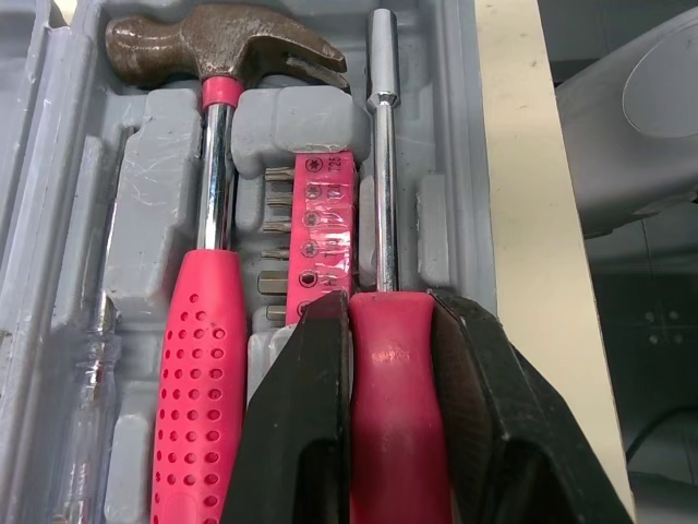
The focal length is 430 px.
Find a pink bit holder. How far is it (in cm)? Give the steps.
Pixel: (322, 224)
Endpoints: (290, 235), (355, 239)
Apparent span = √((355 - 290)² + (239 - 235)²) = 65 px
Physical span ≈ 1.7 cm
Distance from the camera = focal length · physical span / apparent span = 430 · 1.7 / 65 = 11.2 cm
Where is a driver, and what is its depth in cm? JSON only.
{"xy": [382, 164], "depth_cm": 11.3}
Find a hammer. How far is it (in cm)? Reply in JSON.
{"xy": [208, 329], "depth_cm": 10.3}
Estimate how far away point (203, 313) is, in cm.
10.5
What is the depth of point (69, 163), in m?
0.117
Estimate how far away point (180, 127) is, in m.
0.120
